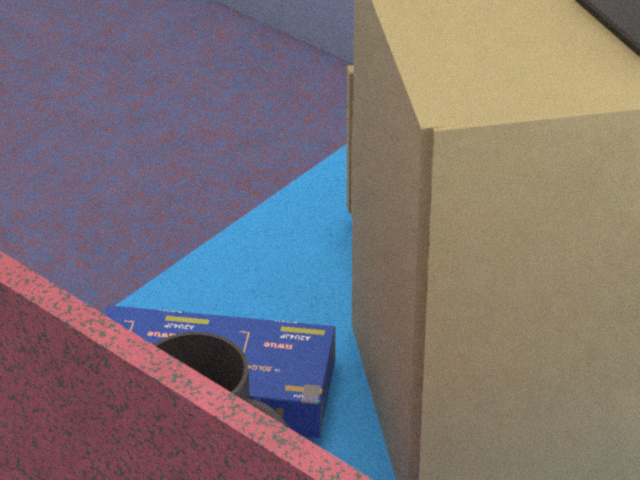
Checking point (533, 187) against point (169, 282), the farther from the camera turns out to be point (169, 282).
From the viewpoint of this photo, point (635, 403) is 1.21 meters away.
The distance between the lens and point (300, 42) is 2.89 meters.
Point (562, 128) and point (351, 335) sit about 0.40 meters from each other.
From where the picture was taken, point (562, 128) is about 1.04 meters away.
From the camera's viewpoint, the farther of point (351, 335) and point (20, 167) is point (20, 167).
